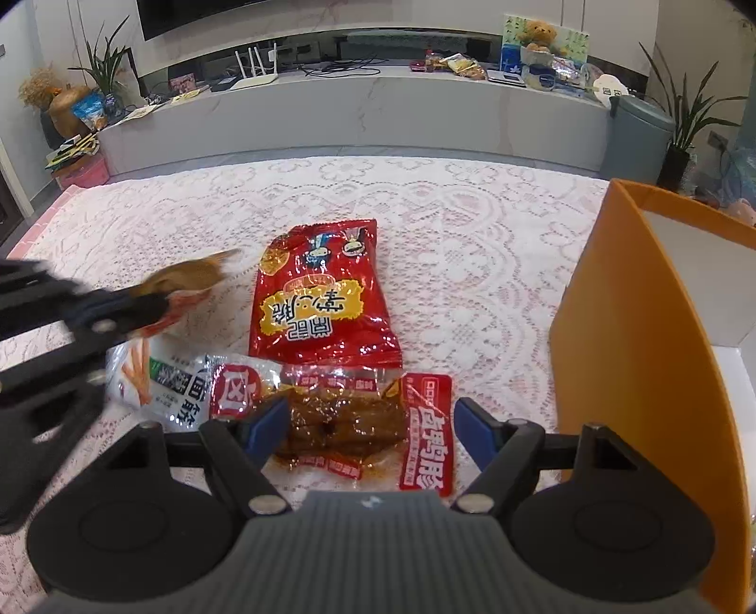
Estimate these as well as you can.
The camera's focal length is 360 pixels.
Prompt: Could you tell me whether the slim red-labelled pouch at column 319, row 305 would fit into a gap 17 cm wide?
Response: yes

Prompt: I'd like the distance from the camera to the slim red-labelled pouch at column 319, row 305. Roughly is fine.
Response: It's 21 cm away.

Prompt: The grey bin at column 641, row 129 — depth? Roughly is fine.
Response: The depth is 83 cm.

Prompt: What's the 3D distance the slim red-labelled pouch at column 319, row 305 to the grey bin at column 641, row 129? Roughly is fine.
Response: Straight line: 132 cm.

